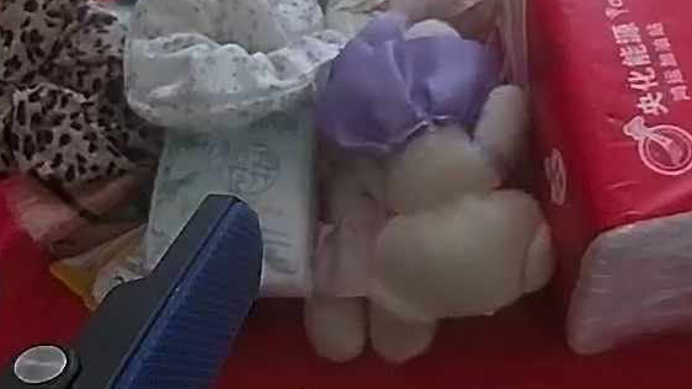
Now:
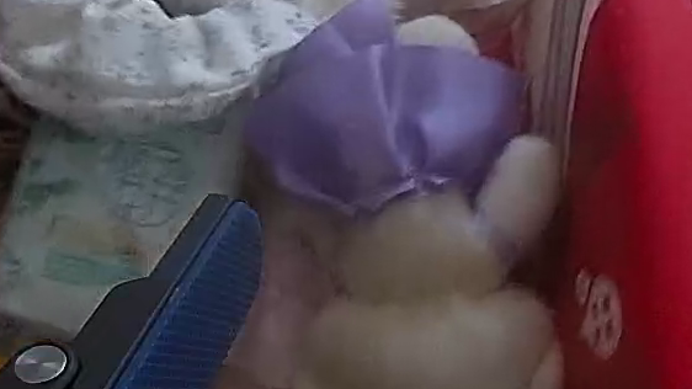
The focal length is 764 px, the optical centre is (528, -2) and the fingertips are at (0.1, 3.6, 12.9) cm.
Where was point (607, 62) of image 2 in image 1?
[538, 20]
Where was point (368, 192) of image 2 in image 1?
[397, 133]
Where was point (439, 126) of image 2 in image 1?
[439, 84]
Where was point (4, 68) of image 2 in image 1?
[137, 105]
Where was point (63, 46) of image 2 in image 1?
[180, 81]
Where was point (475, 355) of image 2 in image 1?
[486, 235]
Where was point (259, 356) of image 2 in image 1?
[340, 279]
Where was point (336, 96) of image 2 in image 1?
[367, 77]
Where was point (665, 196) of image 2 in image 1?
[580, 88]
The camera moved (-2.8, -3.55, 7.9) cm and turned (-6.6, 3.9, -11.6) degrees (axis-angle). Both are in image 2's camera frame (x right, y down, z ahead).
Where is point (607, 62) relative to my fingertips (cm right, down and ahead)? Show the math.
In image 1: (538, 20)
Lens distortion: small
Without the rotation = (538, 20) rotated by (6.6, -3.9, 11.6) degrees = (490, -71)
Shift in y = -71 - 62 = -133 px
Pixels from centre = -71 - (-2) = -69 px
Depth = (focal length * move down - pixels from centre * move ahead) / shift = (764 * (-3.55) - (-69) * 7.9) / (-133) = (-2712.2 - (-545.1)) / (-133) = -2167.1 / (-133) = 16.3 cm
Right of the camera = (x - centre x) * depth / focal length = (607 - 528) * 16.3 / 764 = 1.7 cm
Down from the camera = (y - centre y) * depth / focal length = (62 - (-2)) * 16.3 / 764 = 1.4 cm
Offset = (right, down, depth) - fingertips = (1.7, 1.4, 16.3) - (0.1, 3.6, 12.9) = (1.6, -2.2, 3.4) cm
Would closing now pinch that exact spot? no
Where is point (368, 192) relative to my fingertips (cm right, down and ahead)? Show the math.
In image 1: (397, 133)
Lens distortion: small
Without the rotation = (397, 133) rotated by (6.6, -3.9, 11.6) degrees = (329, 11)
Shift in y = 11 - 192 = -181 px
Pixels from centre = 11 - (-2) = 13 px
Depth = (focal length * move down - pixels from centre * move ahead) / shift = (764 * (-3.55) - 13 * 7.9) / (-181) = (-2712.2 - 102.7) / (-181) = -2814.9 / (-181) = 15.6 cm
Right of the camera ≈ -3.4 cm
Down from the camera ≈ 4.1 cm
Offset = (right, down, depth) - fingertips = (-3.4, 4.1, 15.6) - (0.1, 3.6, 12.9) = (-3.5, 0.5, 2.7) cm
Would closing now pinch that exact spot? no
